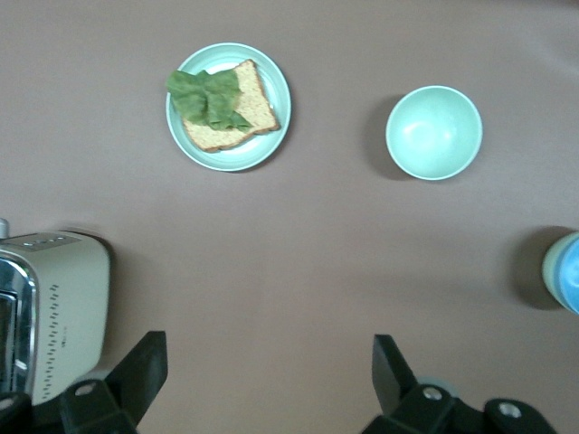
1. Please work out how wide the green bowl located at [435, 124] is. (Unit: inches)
Around 5.3 in.
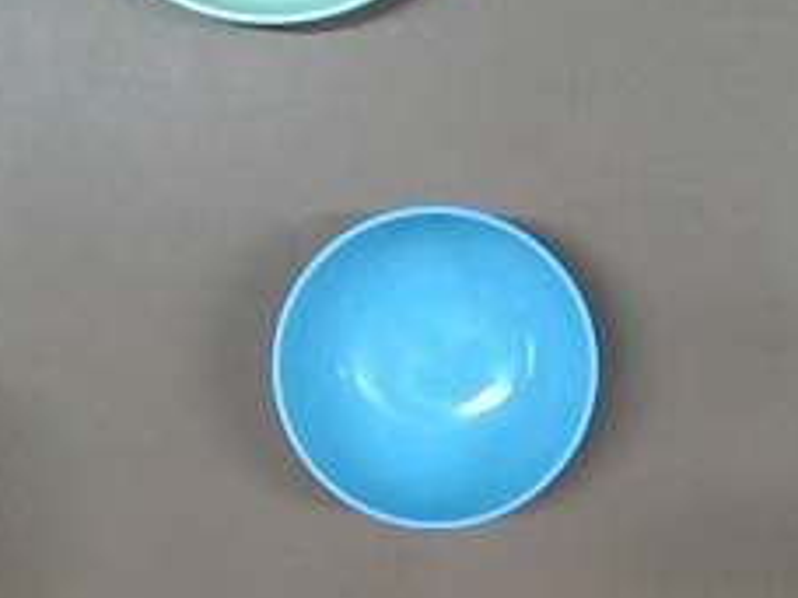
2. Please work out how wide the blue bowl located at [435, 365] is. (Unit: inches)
Around 5.4 in.
